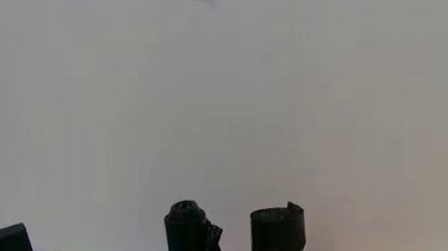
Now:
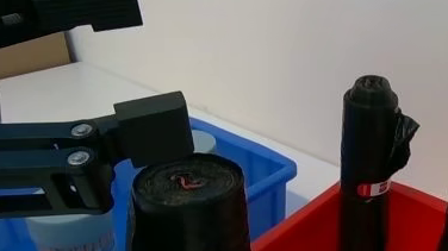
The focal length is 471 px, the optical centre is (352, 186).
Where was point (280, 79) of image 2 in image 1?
[127, 214]
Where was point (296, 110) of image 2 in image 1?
[144, 237]
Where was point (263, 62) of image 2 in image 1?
[111, 203]
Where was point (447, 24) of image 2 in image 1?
[245, 155]
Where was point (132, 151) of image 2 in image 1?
out of view
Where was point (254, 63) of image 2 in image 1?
[103, 205]
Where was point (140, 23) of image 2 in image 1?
out of view
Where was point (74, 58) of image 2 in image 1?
out of view
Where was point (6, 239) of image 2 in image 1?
out of view
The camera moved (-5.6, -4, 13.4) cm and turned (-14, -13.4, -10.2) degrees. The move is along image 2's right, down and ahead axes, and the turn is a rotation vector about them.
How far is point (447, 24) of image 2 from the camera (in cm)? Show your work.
Match in image 1: (245, 155)
Lens distortion: small
With the camera's turn undone = (245, 155) rotated by (14, 13.4, 10.2) degrees = (372, 28)
Parallax in x = 372 - 447 = -75 px
Pixels from centre = 372 - 352 = 20 px
Depth = (focal length * move right - pixels from centre * move ahead) / parallax = (471 * (-5.6) - 20 * 13.4) / (-75) = (-2637.6 - 268) / (-75) = -2905.6 / (-75) = 38.7 cm
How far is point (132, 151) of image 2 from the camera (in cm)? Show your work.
Match in image 1: out of view, so can't triangulate
Estimated depth ≈ 12.6 cm
